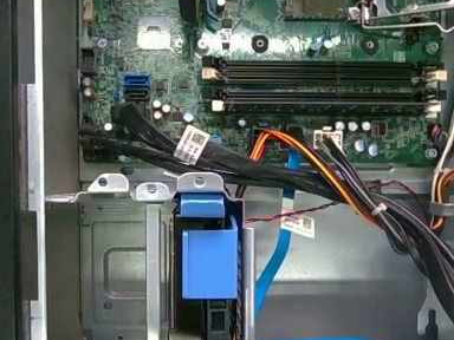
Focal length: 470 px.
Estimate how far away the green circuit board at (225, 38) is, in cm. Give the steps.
True size ≈ 24.6 cm
Endpoints: (79, 38), (440, 38)
Apparent size = 440 − 79 = 361 px
Depth = focal length × true size ÷ apparent size = 470 × 24.6 ÷ 361 = 32.0 cm
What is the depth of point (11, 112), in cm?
15.8
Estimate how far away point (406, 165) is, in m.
0.33
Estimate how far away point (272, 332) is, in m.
0.34
